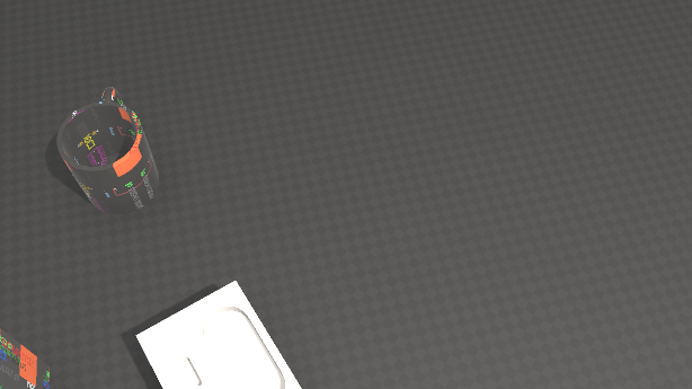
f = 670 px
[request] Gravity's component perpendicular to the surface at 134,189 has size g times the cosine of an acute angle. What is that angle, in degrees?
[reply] 89 deg
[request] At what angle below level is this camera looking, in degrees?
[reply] 60 deg
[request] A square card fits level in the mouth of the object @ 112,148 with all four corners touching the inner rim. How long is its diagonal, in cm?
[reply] 6.3 cm
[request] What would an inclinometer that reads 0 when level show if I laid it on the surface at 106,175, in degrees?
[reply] 89 deg
